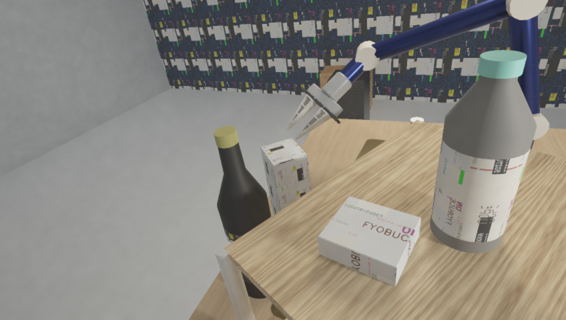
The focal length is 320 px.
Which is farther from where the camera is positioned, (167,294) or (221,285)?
(167,294)

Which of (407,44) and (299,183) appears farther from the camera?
(407,44)

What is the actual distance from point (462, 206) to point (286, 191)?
0.31 m

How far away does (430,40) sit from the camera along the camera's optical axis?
631 millimetres

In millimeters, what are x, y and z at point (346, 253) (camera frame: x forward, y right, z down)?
(312, 61, 90)

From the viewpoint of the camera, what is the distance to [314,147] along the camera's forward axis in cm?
95.4

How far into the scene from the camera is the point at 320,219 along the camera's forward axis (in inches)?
15.06

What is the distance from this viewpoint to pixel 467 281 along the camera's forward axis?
29.1 centimetres

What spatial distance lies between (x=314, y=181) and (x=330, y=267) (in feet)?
1.62

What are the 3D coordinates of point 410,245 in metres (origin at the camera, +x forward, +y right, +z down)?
(0.314, 0.124, 0.083)

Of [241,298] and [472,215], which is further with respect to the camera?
[241,298]

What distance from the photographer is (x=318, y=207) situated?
40.1 centimetres

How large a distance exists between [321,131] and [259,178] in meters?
1.28

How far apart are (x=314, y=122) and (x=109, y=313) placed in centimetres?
138.6

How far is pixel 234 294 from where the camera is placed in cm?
39.0

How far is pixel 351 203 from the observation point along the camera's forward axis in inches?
14.19

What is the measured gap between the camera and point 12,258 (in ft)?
6.22
